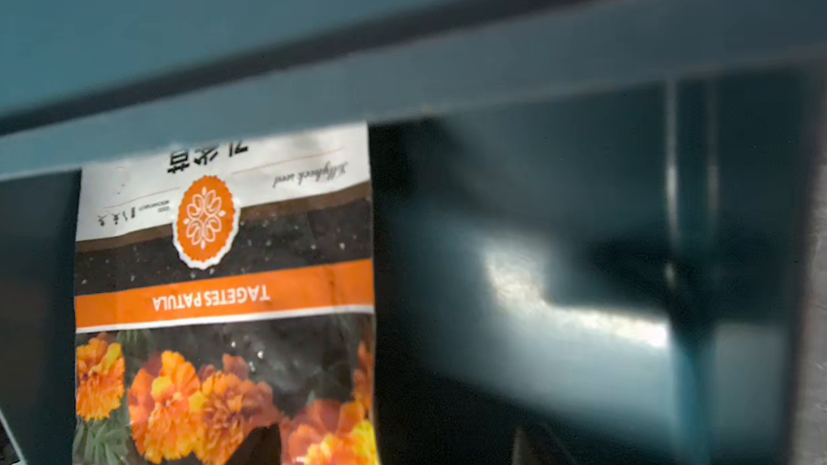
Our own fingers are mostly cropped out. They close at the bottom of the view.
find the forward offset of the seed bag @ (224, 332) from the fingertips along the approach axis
Looks like 34 millimetres.
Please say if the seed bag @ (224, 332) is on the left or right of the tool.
My answer: left.
